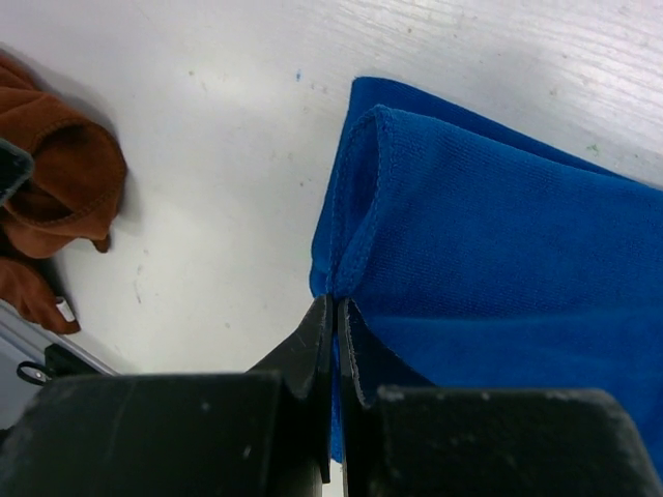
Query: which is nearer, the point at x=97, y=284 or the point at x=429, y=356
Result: The point at x=429, y=356.
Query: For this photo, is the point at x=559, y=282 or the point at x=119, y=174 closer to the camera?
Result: The point at x=559, y=282.
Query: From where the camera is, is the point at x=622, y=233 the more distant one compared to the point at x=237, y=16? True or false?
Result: False.
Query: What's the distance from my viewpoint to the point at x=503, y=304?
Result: Approximately 0.205 metres.
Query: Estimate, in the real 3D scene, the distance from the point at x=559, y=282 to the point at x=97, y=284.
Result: Approximately 0.381 metres.
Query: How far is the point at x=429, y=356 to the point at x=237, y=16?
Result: Approximately 0.219 metres.
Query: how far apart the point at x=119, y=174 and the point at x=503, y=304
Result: Approximately 0.284 metres.
